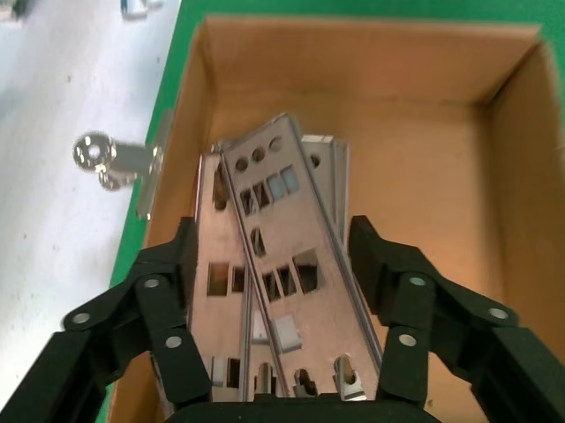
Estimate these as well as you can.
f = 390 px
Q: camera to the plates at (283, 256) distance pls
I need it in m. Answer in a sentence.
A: Its depth is about 0.202 m.
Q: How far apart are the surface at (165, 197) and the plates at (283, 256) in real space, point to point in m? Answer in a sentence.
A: That's roughly 0.070 m.
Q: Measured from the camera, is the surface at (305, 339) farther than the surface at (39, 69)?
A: No
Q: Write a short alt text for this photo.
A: A black robotic gripper reaches over metal plates with punched holes in a cardboard box.
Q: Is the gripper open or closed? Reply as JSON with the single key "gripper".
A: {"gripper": "open"}
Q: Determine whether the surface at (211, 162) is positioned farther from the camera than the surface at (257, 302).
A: Yes
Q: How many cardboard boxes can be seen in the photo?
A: There is one cardboard box.
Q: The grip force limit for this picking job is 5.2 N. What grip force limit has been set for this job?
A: The grip force limit is set to 5.2 N.
